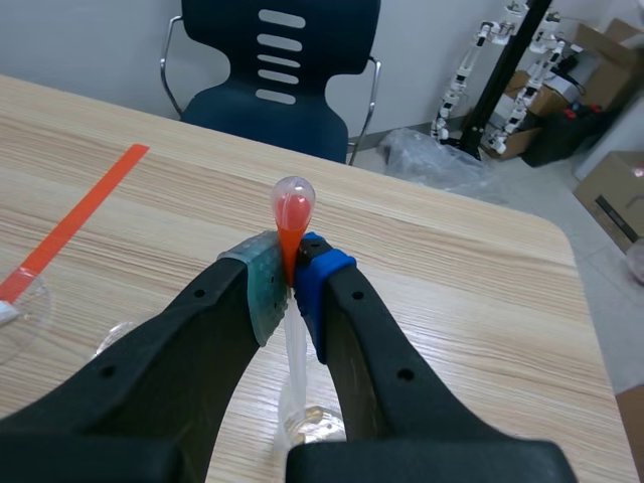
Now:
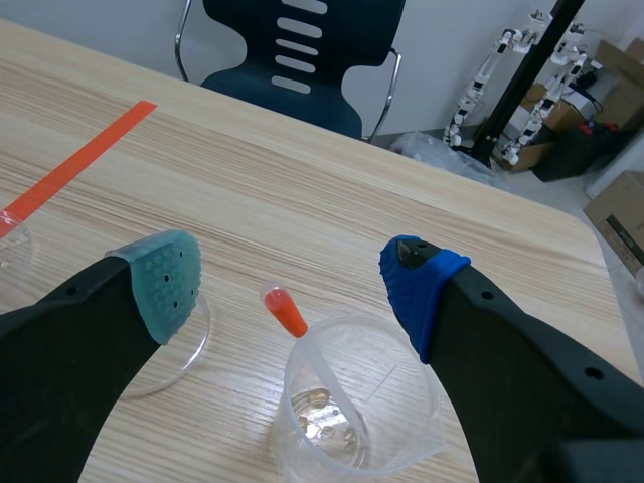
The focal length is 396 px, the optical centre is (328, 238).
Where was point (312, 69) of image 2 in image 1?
[295, 81]
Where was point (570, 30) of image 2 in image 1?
[546, 19]
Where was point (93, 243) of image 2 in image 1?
[103, 289]
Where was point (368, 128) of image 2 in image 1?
[356, 128]
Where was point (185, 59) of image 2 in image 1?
[170, 82]
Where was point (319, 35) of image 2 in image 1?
[299, 48]
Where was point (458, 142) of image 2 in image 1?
[445, 135]
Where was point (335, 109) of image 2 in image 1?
[320, 117]
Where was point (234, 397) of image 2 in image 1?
[241, 421]
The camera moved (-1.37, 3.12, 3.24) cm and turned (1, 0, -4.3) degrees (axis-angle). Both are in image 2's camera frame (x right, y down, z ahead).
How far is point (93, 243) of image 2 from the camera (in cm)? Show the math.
Match in image 1: (103, 289)
Lens distortion: small
Without the rotation = (103, 289) rotated by (-1, 0, 4.3) degrees = (99, 279)
Disparity in y = 279 − 243 = 36 px
Pixels from centre = 279 − 238 = 41 px
Depth = (focal length × move down − pixels from centre × move ahead) ÷ disparity = (396 × 3.12 − 41 × 3.24) ÷ 36 = (1235.52 − 132.84) ÷ 36 = 1102.68 ÷ 36 = 30.6 cm
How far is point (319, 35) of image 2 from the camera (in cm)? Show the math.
Match in image 1: (299, 48)
Lens distortion: small
Without the rotation = (299, 48) rotated by (-1, 0, 4.3) degrees = (313, 55)
Disparity in y = 55 − 35 = 20 px
Pixels from centre = 55 − 238 = -183 px
Depth = (focal length × move down − pixels from centre × move ahead) ÷ disparity = (396 × 3.12 − (-183) × 3.24) ÷ 20 = (1235.52 − (-592.92)) ÷ 20 = 1828.44 ÷ 20 = 91.4 cm
